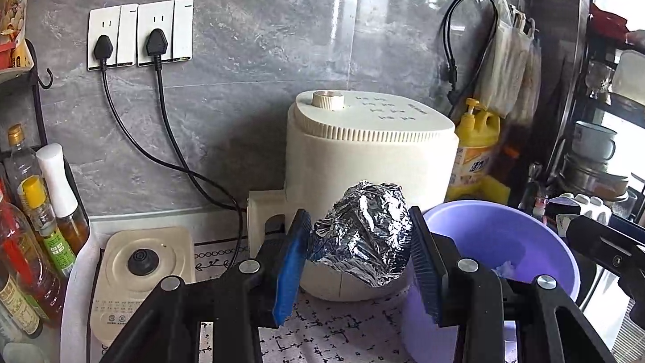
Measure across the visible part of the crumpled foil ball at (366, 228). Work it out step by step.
Actual span ≈ 4.0 cm
Endpoints: (348, 273), (385, 183)
Apparent span = √((385 − 348)² + (273 − 183)²) = 97 px
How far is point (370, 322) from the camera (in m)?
0.317
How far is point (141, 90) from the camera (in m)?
0.304
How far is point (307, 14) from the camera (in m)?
0.390
